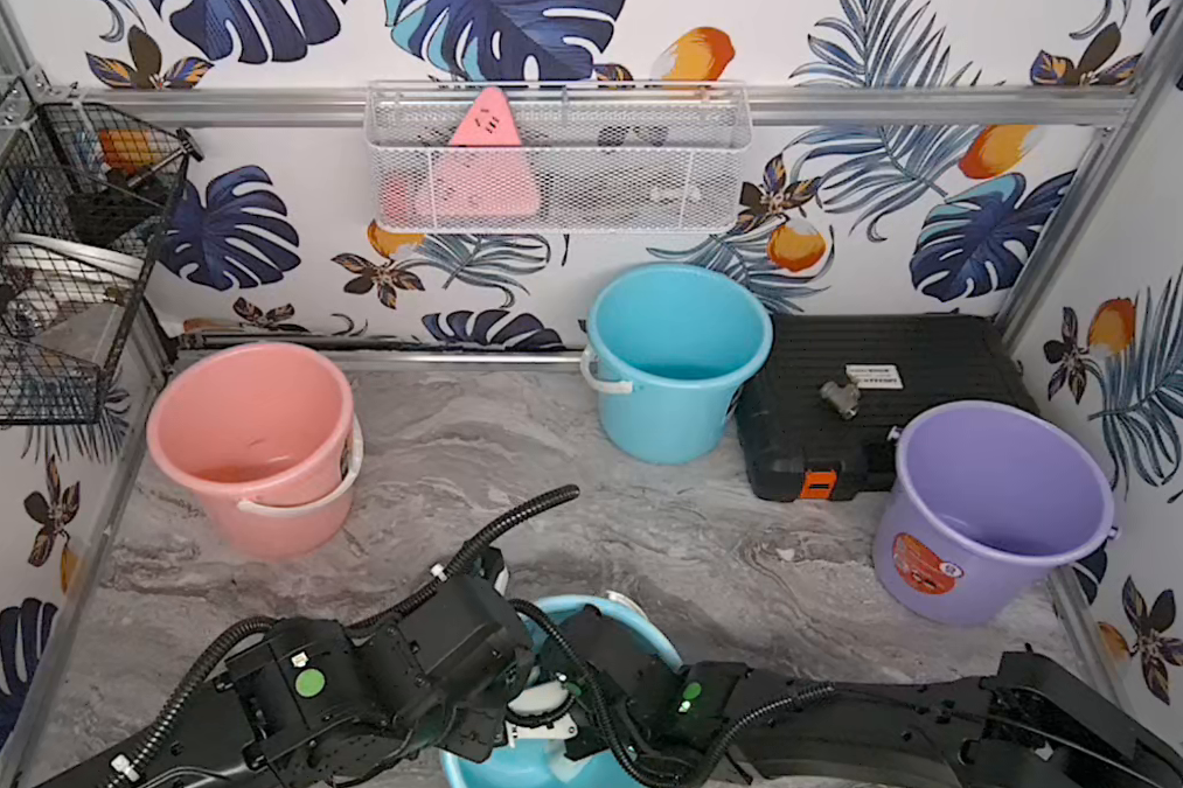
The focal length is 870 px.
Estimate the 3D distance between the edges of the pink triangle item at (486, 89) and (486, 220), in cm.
13.7
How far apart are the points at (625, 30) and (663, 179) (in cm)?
15.9
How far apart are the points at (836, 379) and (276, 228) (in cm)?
73.5
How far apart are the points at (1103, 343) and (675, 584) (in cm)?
57.8
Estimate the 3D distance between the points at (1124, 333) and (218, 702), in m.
1.031
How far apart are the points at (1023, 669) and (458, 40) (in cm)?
77.7
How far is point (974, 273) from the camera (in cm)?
116.4
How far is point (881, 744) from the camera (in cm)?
51.7
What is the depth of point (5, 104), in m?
0.914
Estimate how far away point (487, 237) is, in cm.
111.5
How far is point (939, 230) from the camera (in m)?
1.098
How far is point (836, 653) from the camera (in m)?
0.965
